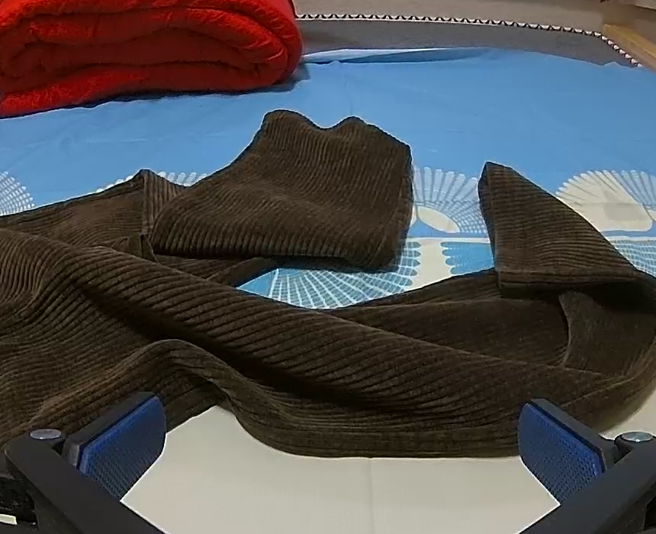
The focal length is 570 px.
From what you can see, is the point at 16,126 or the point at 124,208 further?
the point at 16,126

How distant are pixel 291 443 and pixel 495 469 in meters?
0.145

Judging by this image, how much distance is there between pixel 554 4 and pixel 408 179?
100.2cm

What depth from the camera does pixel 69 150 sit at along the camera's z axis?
80.7 centimetres

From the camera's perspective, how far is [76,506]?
68mm

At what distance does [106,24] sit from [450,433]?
0.836 meters

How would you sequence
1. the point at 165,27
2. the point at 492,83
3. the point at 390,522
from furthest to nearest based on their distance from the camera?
the point at 492,83, the point at 165,27, the point at 390,522

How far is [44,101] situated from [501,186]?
80.9 centimetres

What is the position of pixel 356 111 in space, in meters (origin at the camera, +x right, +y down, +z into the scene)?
(0.044, -0.247, 0.888)

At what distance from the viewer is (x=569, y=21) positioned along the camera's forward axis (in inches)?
52.55

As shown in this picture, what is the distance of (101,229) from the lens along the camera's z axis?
61.5 centimetres

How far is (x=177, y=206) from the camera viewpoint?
0.606 m

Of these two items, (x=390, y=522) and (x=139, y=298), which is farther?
(x=139, y=298)

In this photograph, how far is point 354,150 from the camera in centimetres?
70.5

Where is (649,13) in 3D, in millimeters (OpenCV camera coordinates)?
(878, -700, 1285)

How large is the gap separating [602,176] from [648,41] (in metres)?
0.815

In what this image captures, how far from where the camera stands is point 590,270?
1.598ft

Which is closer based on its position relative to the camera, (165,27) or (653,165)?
(653,165)

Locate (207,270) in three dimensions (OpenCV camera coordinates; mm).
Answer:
(-119, 4, 556)

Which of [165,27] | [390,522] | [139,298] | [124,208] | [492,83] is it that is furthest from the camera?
[492,83]

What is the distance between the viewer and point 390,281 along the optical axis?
547mm

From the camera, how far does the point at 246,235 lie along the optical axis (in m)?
0.572

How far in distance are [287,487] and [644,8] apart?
153.9 centimetres
